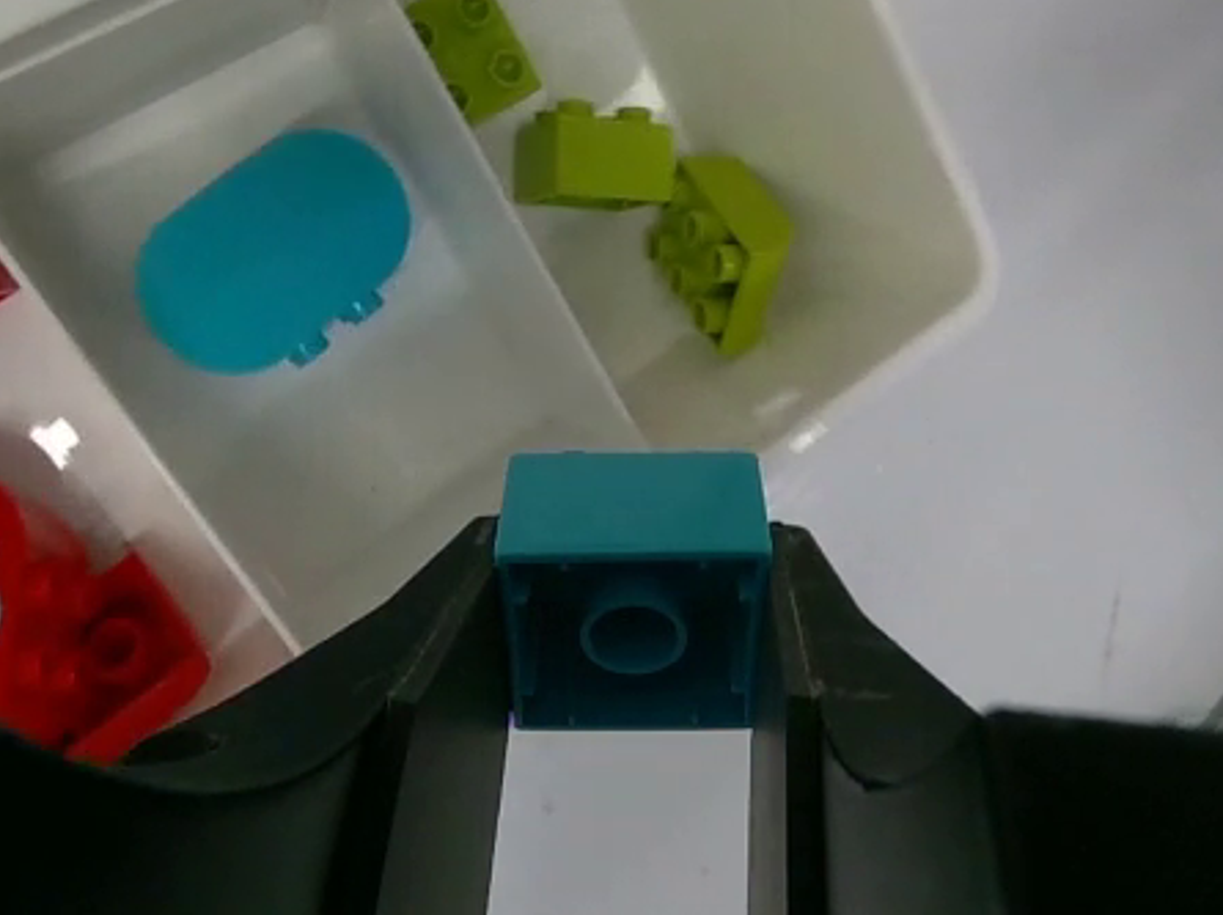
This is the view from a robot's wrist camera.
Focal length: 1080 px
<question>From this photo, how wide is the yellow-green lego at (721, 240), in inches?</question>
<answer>about 1.4 inches</answer>
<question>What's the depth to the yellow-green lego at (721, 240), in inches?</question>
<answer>about 10.8 inches</answer>
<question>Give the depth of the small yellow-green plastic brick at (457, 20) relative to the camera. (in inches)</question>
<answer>about 10.2 inches</answer>
